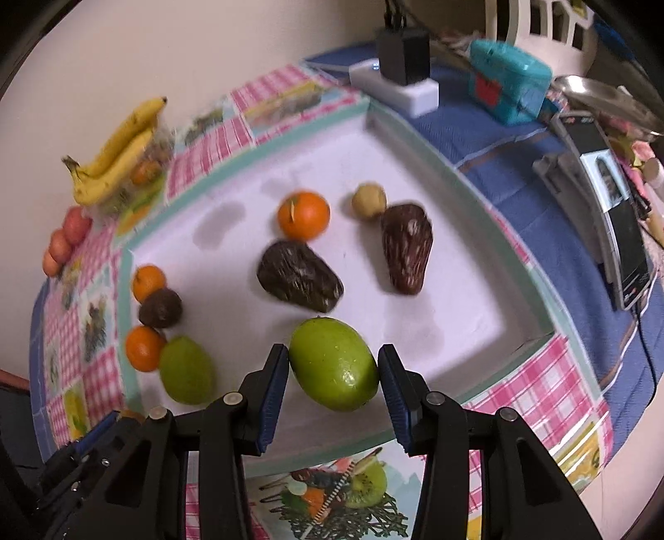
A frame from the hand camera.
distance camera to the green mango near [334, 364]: 106 mm
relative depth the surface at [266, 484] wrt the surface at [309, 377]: 20 mm
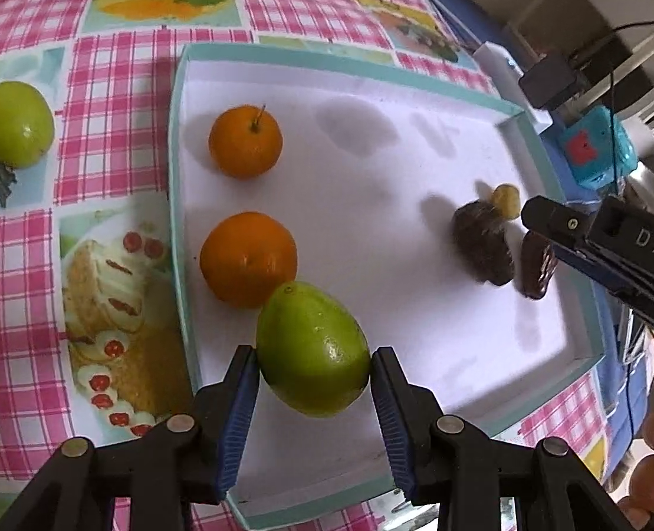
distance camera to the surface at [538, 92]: 300 mm
